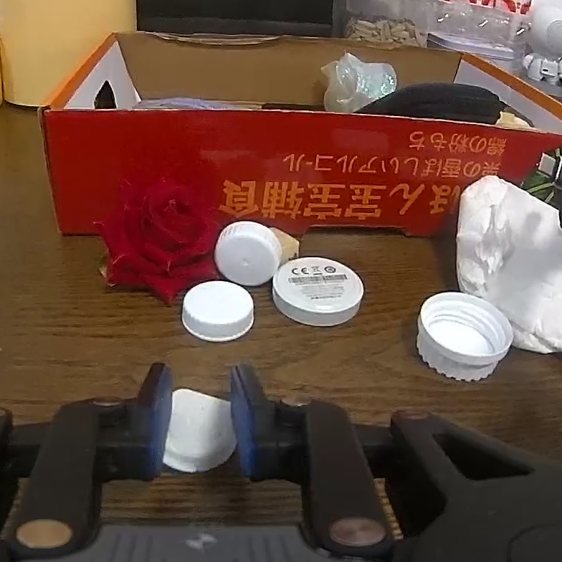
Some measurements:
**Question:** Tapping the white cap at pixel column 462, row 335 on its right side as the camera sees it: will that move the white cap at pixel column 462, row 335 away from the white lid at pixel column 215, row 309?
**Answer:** no

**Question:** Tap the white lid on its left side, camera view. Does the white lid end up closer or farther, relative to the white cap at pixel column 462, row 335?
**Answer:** closer

